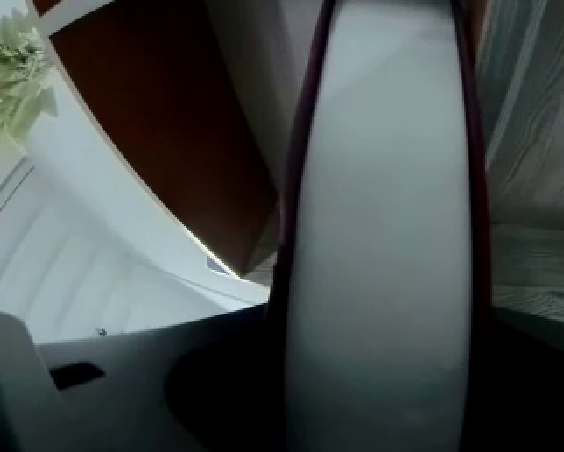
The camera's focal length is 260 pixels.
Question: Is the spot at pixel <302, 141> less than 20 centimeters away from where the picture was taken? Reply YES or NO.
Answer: YES

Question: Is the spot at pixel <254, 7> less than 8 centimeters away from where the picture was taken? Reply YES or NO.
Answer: NO

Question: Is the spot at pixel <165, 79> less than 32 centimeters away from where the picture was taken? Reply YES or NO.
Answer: YES

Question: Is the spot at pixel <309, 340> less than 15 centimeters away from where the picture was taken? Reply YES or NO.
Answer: YES

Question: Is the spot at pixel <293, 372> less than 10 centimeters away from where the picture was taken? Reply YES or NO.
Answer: YES

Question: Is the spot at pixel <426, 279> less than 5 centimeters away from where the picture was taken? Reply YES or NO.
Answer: NO

